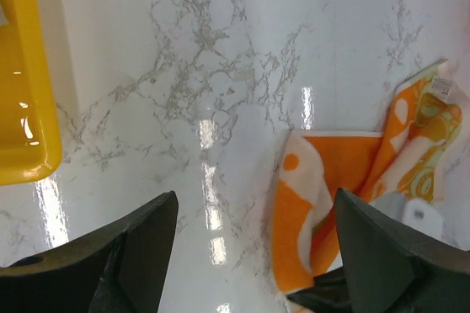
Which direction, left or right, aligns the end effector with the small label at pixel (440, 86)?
It's right for the small label at pixel (440, 86).
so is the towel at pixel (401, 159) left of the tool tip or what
no
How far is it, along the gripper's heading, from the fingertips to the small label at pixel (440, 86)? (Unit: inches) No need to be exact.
The small label at pixel (440, 86): 11 inches.
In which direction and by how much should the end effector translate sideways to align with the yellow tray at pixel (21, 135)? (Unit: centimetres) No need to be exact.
Looks like 18 centimetres left.
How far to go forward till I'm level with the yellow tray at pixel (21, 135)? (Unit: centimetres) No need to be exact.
10 centimetres from the fingertips.
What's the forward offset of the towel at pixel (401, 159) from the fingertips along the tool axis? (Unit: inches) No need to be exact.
7 inches ahead.
